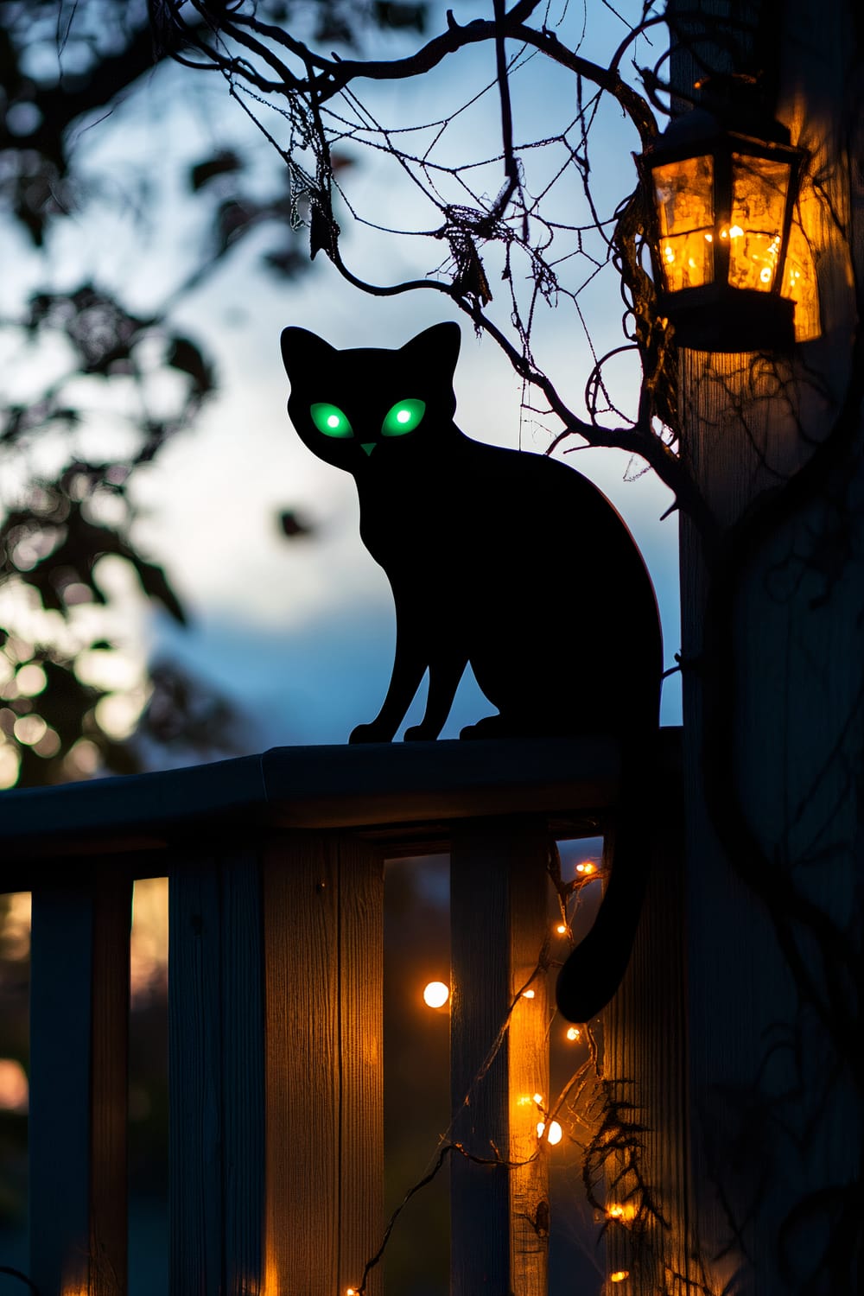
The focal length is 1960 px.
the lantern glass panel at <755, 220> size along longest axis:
0.10 m
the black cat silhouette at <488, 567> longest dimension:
0.59 m
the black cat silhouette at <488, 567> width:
0.29 m
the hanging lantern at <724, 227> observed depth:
1.47 m
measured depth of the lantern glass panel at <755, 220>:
1.47 m
